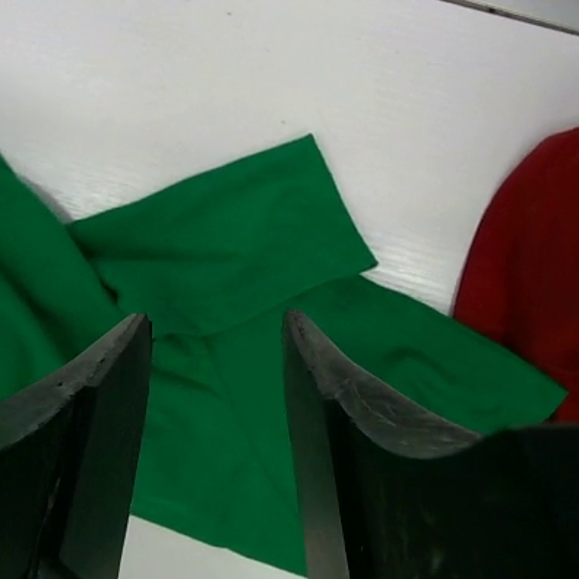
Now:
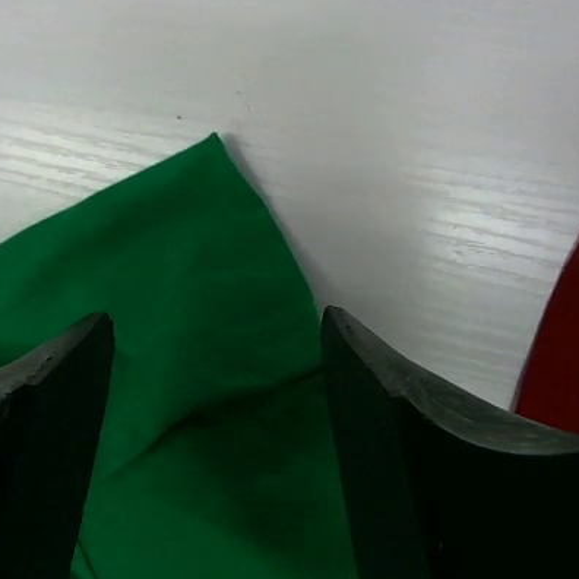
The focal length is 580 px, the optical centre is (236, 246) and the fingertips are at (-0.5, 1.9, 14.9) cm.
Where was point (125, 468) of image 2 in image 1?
[243, 325]
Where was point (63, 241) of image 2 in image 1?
[215, 186]
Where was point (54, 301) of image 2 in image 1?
[204, 222]
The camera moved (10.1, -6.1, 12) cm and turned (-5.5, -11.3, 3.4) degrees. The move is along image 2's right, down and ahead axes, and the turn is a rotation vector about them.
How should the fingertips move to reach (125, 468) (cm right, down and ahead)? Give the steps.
Same point in image 1: (243, 325)
Lens distortion: small
With the camera's turn undone = (243, 325) rotated by (5.5, 11.3, -3.4) degrees = (362, 266)
Disparity in x = 362 - 125 = 237 px
Pixels from centre = 362 - 236 = 126 px
Depth = (focal length * move right - pixels from centre * move ahead) / disparity = (580 * 10.1 - 126 * 12) / 237 = (5858 - 1512) / 237 = 4346 / 237 = 18.3 cm
Right of the camera = (x - centre x) * depth / focal length = (125 - 236) * 18.3 / 580 = -3.5 cm
Down from the camera = (y - centre y) * depth / focal length = (468 - 246) * 18.3 / 580 = 7.0 cm
Offset = (right, down, depth) - fingertips = (-3.5, 7.0, 18.3) - (-0.5, 1.9, 14.9) = (-3.0, 5.1, 3.4) cm
Would closing now pinch that exact spot? no
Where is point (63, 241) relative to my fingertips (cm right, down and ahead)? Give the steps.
Same point in image 1: (215, 186)
Lens distortion: small
With the camera's turn undone = (215, 186) rotated by (5.5, 11.3, -3.4) degrees = (325, 126)
Disparity in x = 325 - 63 = 262 px
Pixels from centre = 325 - 236 = 89 px
Depth = (focal length * move right - pixels from centre * move ahead) / disparity = (580 * 10.1 - 89 * 12) / 262 = (5858 - 1068) / 262 = 4790 / 262 = 18.3 cm
Right of the camera = (x - centre x) * depth / focal length = (63 - 236) * 18.3 / 580 = -5.5 cm
Down from the camera = (y - centre y) * depth / focal length = (241 - 246) * 18.3 / 580 = -0.2 cm
Offset = (right, down, depth) - fingertips = (-5.5, -0.2, 18.3) - (-0.5, 1.9, 14.9) = (-5.0, -2.1, 3.4) cm
Would closing now pinch that exact spot? no
